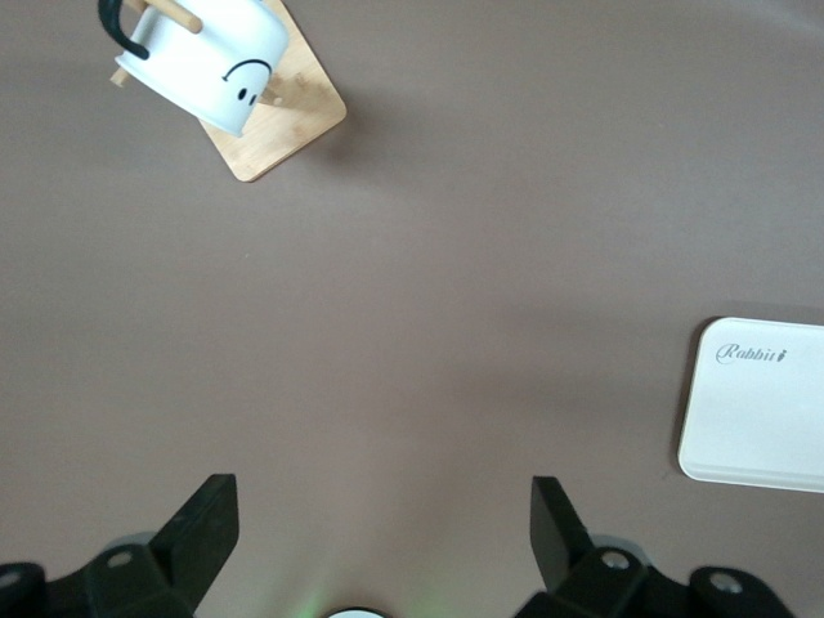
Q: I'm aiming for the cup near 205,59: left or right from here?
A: Left
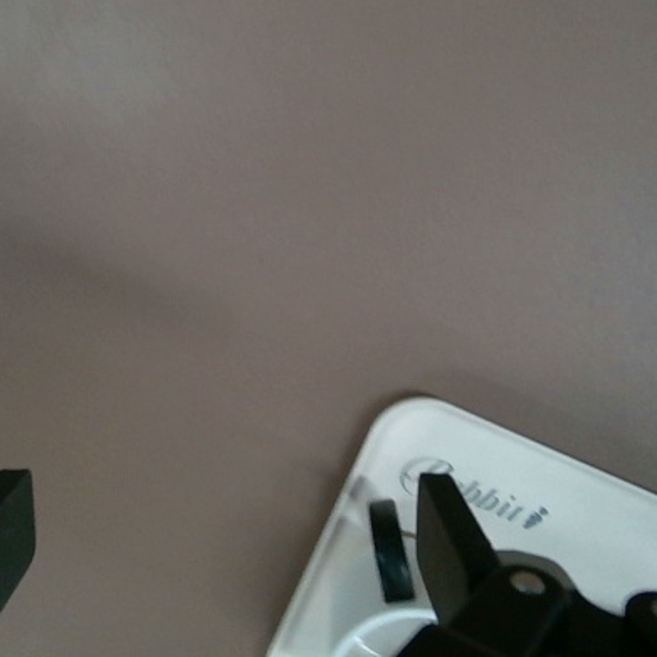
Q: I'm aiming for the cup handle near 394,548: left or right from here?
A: Right
